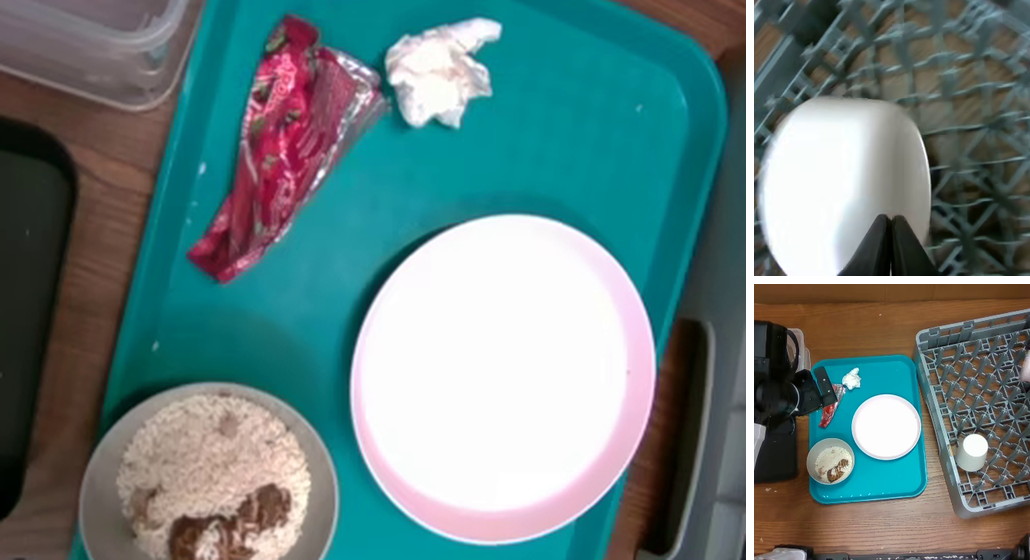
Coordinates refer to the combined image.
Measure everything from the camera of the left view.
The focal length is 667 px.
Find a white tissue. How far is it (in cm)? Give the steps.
Pixel: (442, 70)
Opposite edges: (387, 73), (489, 73)
Apparent size = 489 - 387 = 102 px
True size ~ 5.2 cm
Distance from the camera = focal length * true size / apparent size = 667 * 5.2 / 102 = 34.0 cm
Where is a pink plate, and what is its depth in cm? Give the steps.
Pixel: (501, 377)
Opposite edges: (503, 215), (503, 542)
Apparent size = 542 - 215 = 327 px
True size ~ 18.9 cm
Distance from the camera = focal length * true size / apparent size = 667 * 18.9 / 327 = 38.6 cm
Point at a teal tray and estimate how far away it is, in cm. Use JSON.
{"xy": [643, 117], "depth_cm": 39.7}
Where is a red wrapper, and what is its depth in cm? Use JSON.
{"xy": [278, 146], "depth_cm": 32.9}
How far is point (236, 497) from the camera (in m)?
0.339
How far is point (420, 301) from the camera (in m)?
0.368
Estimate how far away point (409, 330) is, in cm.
36.9
